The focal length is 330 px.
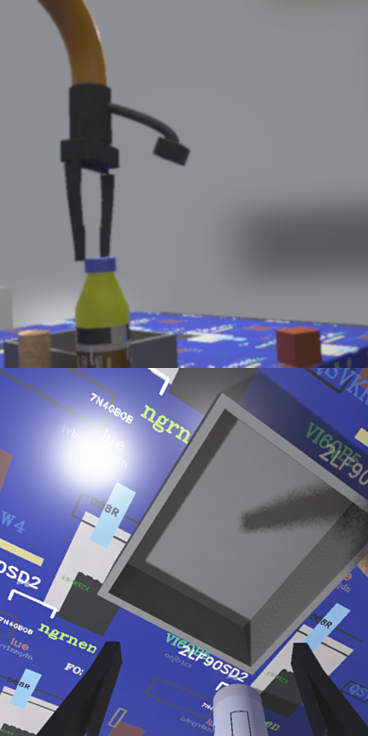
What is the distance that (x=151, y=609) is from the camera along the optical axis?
260 millimetres

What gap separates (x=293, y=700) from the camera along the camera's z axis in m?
0.358

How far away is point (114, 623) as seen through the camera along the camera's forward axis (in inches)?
12.82

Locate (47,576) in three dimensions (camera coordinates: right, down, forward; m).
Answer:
(-0.121, 0.021, 0.307)

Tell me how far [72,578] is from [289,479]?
205 millimetres

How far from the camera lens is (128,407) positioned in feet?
0.798

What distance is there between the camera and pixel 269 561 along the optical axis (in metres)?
0.286

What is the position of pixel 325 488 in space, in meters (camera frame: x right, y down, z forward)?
(0.112, -0.050, 0.256)

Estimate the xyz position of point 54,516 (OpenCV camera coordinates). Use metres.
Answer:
(-0.106, -0.029, 0.283)

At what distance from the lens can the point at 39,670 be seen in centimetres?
35.6

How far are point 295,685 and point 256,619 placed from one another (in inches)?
4.15

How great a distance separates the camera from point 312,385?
0.753 feet

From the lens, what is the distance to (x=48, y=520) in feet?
0.933

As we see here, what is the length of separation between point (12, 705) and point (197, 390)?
0.372 metres

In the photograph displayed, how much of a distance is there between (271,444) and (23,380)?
0.598 feet

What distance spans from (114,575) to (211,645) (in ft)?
0.308

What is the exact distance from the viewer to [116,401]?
242mm
